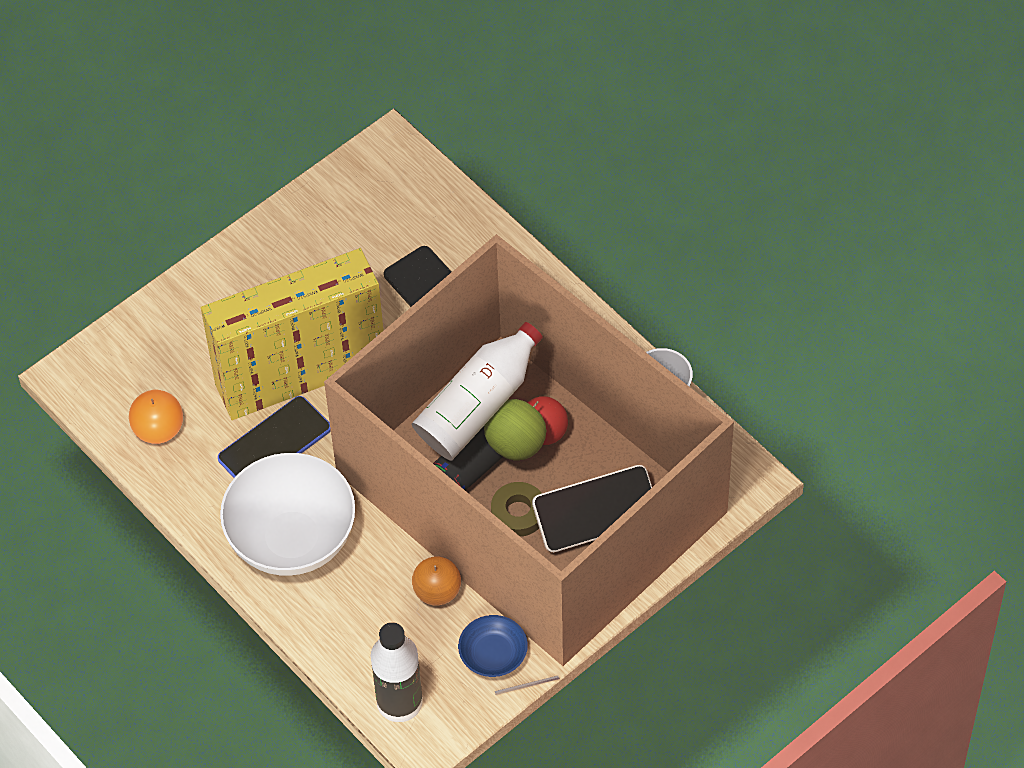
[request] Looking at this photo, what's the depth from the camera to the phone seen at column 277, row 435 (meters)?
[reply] 4.12
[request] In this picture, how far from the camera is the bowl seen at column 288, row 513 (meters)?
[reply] 4.06
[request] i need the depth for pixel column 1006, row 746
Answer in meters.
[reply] 4.61
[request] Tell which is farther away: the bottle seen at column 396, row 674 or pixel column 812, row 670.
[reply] pixel column 812, row 670
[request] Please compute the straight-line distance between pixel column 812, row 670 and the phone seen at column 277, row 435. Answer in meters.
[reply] 0.99
